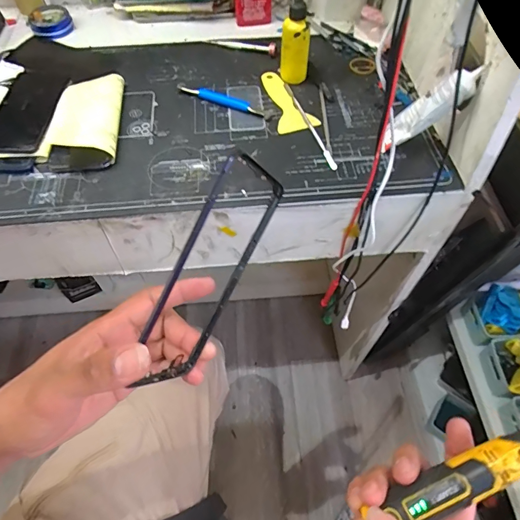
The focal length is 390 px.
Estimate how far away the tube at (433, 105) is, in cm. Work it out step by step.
Edge pixels: (394, 133), (484, 66)
Real size parallel to the image plane ~ 12.4 cm
Size in the image = sqrt((484 - 394)**2 + (133 - 66)**2) = 112 px
Depth = focal length * real size / size in the image = 390 * 12.4 / 112 = 43.2 cm
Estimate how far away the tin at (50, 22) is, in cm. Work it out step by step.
Edge pixels: (27, 21), (73, 22)
Real size parallel to the image plane ~ 7.3 cm
Size in the image = sqrt((73 - 27)**2 + (22 - 21)**2) = 46 px
Depth = focal length * real size / size in the image = 390 * 7.3 / 46 = 61.9 cm
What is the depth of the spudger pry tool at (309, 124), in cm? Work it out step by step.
Edge pixels: (286, 83), (336, 170)
Real size parallel to the image plane ~ 12.9 cm
Size in the image = sqrt((336 - 286)**2 + (170 - 83)**2) = 100 px
Depth = focal length * real size / size in the image = 390 * 12.9 / 100 = 50.3 cm
